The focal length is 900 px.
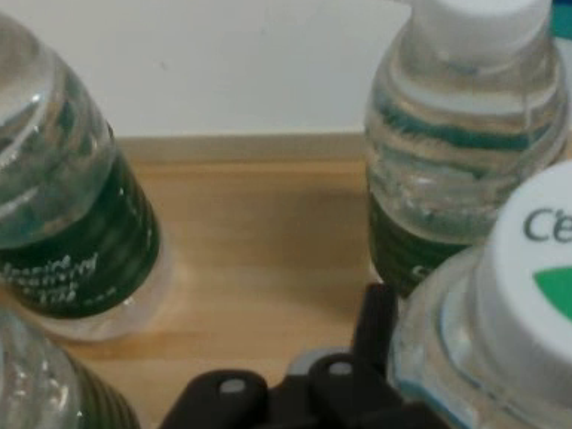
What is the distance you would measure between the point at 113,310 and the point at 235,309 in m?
0.046

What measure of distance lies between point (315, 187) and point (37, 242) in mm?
132

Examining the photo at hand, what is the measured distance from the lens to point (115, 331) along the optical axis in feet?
1.122

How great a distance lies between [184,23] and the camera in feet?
1.394

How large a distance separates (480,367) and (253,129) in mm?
254

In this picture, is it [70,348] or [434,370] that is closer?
[434,370]

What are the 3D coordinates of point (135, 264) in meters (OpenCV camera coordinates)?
(-0.053, 0.018, 0.324)

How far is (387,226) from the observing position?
288 millimetres

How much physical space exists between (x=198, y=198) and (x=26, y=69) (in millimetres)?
140

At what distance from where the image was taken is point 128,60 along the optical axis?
42.7 cm

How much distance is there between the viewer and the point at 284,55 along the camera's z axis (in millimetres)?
411

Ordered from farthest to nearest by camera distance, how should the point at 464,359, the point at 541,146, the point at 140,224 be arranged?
the point at 140,224 → the point at 541,146 → the point at 464,359

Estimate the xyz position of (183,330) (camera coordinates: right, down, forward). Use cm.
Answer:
(-3.9, 4.4, 34.7)

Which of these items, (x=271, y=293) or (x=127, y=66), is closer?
(x=271, y=293)

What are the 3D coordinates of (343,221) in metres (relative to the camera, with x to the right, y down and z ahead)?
(0.023, 0.003, 0.364)

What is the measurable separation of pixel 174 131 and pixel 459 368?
26.2cm

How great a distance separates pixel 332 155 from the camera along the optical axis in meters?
0.380

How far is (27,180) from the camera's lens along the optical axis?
256 millimetres

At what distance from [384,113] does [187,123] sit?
172 millimetres

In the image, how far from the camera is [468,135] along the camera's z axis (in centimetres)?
23.9

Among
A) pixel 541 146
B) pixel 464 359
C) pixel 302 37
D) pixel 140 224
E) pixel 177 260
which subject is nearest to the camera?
pixel 464 359

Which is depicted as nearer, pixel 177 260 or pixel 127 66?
pixel 177 260

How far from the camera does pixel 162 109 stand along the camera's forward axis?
1.351 feet
